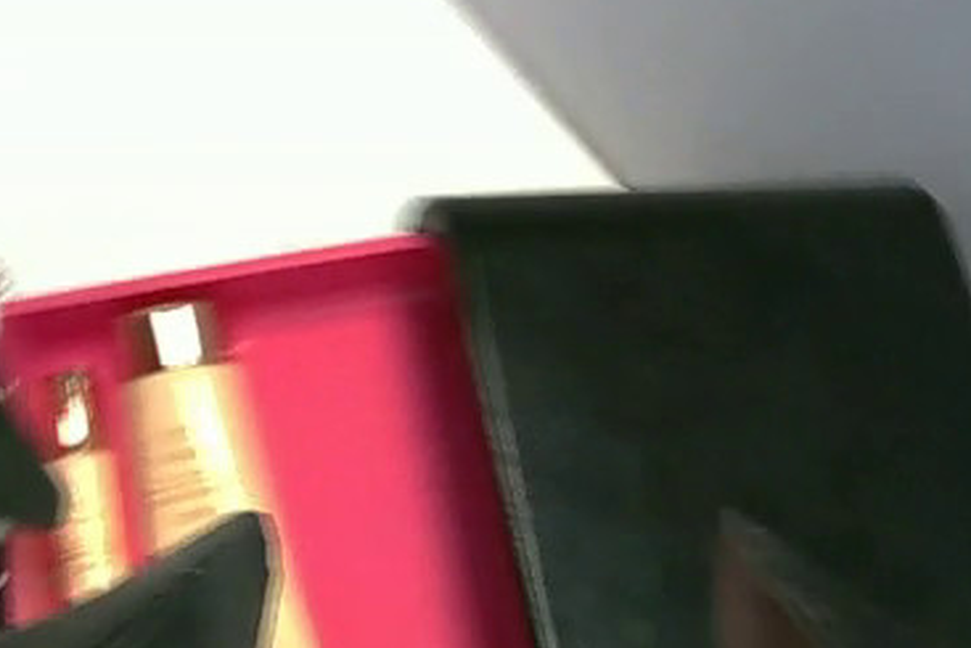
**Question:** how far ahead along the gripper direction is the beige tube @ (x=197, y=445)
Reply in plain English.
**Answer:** The remaining forward travel before the fingers are even with the beige tube @ (x=197, y=445) is 11.0cm.

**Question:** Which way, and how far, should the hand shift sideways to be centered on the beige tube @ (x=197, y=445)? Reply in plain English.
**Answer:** Lining my fingers up with the beige tube @ (x=197, y=445) takes a sideways move of 9.7cm left.

